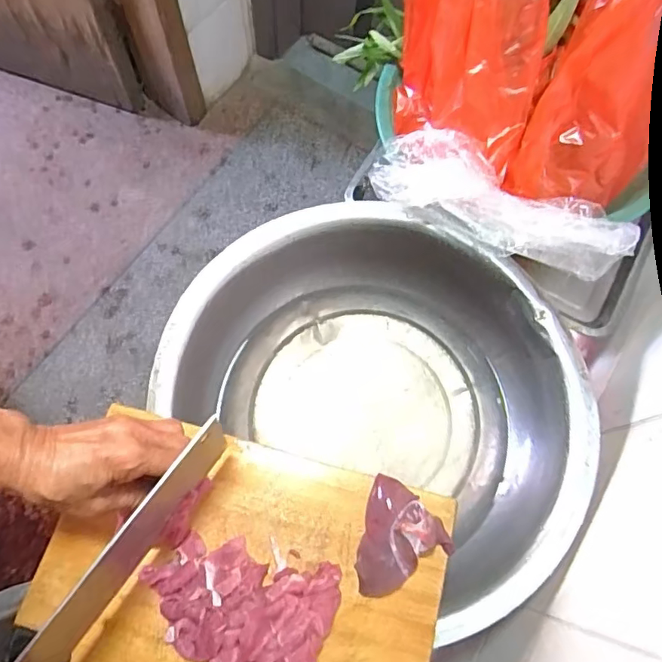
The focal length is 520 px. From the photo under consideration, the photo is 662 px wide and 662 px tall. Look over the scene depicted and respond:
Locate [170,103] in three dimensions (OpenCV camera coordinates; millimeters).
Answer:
(-426, -604, 1395)

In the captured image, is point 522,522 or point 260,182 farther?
point 260,182

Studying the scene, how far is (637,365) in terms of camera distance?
0.592m

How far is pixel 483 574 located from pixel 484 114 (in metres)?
0.487

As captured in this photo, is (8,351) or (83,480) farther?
(8,351)

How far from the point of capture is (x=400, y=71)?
0.662 meters

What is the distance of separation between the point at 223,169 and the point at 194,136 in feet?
0.431

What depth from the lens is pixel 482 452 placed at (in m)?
0.611

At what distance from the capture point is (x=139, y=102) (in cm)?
140.8

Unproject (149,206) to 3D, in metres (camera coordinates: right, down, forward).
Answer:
(-0.455, -0.313, 1.317)

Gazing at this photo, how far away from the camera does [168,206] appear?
132.6 cm

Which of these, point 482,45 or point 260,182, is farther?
point 260,182

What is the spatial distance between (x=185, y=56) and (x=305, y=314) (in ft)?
3.149

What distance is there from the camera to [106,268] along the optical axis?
4.186ft

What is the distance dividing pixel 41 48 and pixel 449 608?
1489 millimetres

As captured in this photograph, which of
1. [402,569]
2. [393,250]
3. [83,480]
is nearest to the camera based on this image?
[83,480]

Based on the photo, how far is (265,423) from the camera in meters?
0.626

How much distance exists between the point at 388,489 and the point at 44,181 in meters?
1.292

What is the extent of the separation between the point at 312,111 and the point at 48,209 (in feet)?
2.414

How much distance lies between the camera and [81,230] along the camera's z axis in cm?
131.0

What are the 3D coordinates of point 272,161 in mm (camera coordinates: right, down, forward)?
(-156, -451, 1398)

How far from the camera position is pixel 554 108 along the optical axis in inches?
21.83

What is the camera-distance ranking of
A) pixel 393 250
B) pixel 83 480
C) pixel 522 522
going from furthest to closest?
pixel 393 250, pixel 522 522, pixel 83 480
